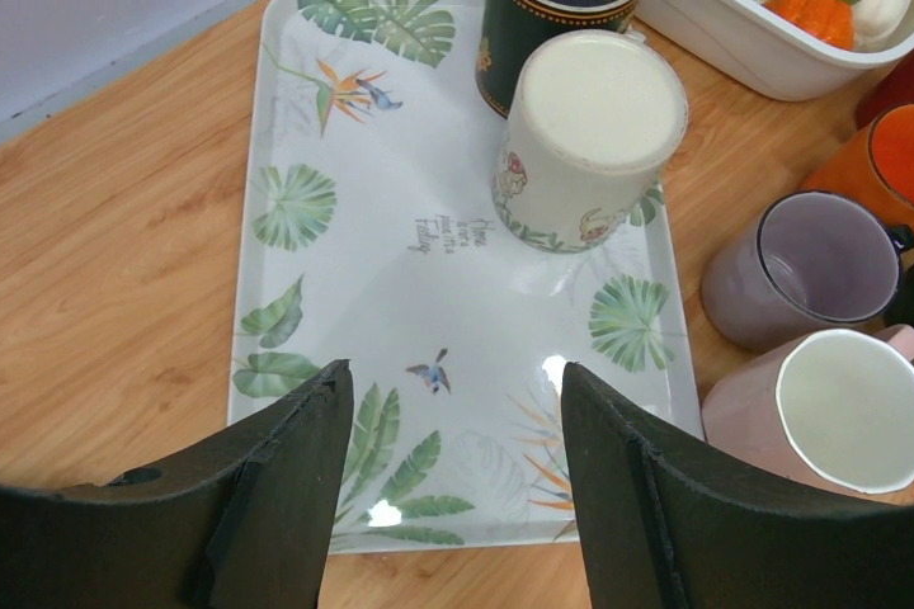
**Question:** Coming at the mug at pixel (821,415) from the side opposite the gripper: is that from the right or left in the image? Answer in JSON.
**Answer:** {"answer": "right"}

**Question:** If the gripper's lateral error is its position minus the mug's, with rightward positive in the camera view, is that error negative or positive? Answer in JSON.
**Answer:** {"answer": "negative"}

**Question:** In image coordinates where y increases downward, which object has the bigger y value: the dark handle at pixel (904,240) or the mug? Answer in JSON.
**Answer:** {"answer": "the mug"}

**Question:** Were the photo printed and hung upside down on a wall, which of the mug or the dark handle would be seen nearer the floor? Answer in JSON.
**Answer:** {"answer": "the dark handle"}

